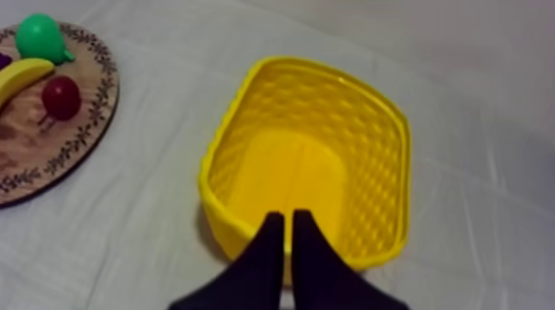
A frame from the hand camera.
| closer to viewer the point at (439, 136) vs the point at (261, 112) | the point at (261, 112) |
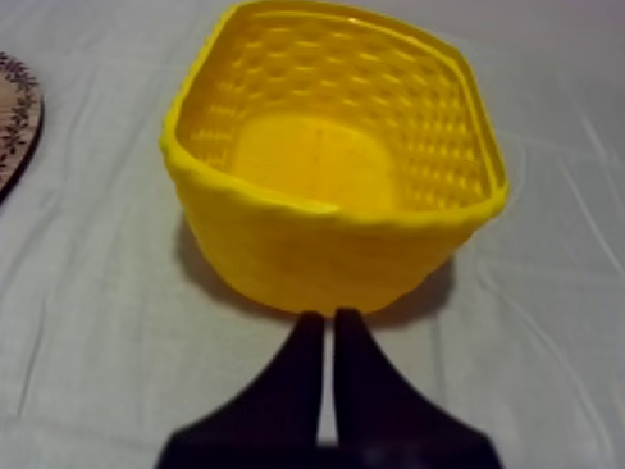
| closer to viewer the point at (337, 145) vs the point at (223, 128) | the point at (223, 128) |
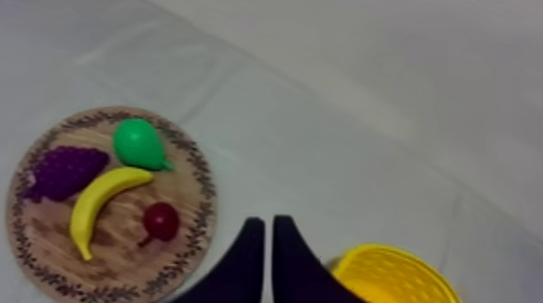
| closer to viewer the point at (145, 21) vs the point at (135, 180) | the point at (135, 180) |
